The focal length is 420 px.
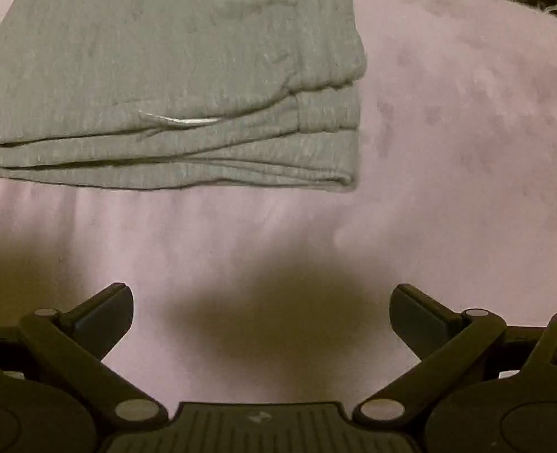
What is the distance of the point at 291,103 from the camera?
0.307 meters

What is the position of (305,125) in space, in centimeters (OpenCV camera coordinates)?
(2.1, -7.7, 31.3)

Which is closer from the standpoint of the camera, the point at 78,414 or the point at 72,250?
the point at 78,414

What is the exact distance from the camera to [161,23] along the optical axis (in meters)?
0.330

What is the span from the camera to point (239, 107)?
0.955 feet

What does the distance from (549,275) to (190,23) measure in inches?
16.54

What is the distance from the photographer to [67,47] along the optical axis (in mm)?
309

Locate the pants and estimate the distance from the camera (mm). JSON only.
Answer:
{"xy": [165, 63], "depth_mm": 307}

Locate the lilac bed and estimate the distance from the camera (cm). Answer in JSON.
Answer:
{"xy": [450, 124], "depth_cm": 39.0}

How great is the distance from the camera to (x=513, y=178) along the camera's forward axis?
38.4cm

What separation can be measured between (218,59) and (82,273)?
0.650 ft

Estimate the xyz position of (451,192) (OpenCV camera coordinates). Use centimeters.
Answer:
(16.1, -3.0, 36.4)

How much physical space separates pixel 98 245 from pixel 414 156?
0.936 feet

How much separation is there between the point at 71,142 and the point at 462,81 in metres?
0.399

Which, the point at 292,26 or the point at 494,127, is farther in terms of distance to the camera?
the point at 494,127

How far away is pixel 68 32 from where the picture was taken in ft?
1.033

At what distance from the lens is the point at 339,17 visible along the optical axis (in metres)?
0.307

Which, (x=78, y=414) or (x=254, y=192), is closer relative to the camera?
(x=78, y=414)

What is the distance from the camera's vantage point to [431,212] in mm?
354
